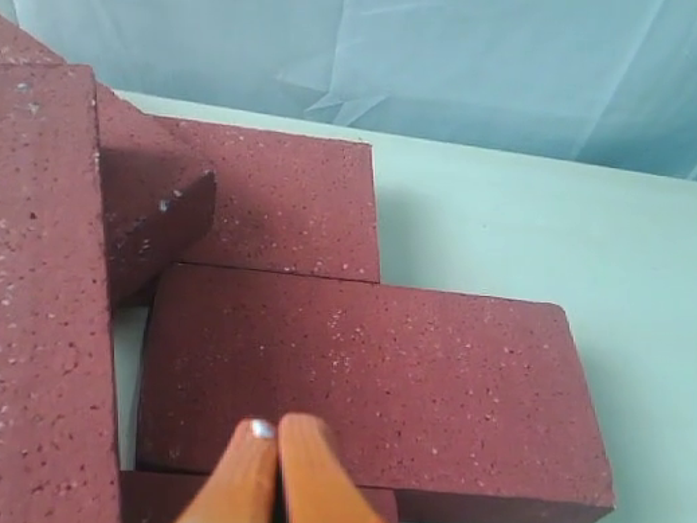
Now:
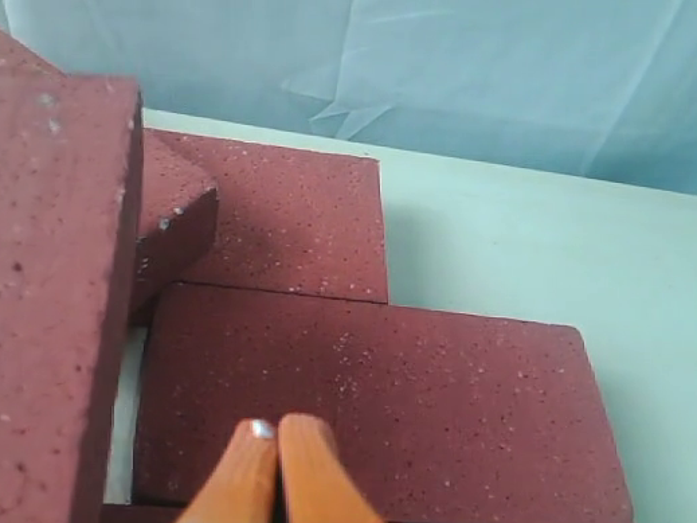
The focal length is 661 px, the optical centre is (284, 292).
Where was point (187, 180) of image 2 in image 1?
[186, 164]
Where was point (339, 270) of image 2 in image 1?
[332, 251]
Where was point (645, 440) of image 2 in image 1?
[627, 414]
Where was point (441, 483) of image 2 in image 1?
[429, 451]
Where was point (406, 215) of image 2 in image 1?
[398, 199]
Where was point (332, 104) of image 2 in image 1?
[327, 95]
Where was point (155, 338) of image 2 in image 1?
[156, 315]
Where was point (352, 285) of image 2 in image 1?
[345, 265]
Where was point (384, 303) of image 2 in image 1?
[376, 282]
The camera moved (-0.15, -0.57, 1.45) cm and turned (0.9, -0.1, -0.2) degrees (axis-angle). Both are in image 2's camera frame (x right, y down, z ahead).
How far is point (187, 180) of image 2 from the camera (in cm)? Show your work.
Same point in image 1: (186, 164)
Lens distortion: small
Corrected for the turn = (186, 164) rotated by (-0.9, 0.1, 0.2) degrees = (188, 174)
Shift in y = 174 - 180 = -6 px, too small to triangulate
Estimated depth: about 33.5 cm
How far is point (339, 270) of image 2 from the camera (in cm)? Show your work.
Same point in image 1: (332, 251)
Lens distortion: small
Corrected for the turn = (332, 251) rotated by (-0.9, 0.1, 0.2) degrees = (333, 262)
Shift in y = 262 - 270 = -8 px, too small to triangulate
Estimated depth: about 38.1 cm
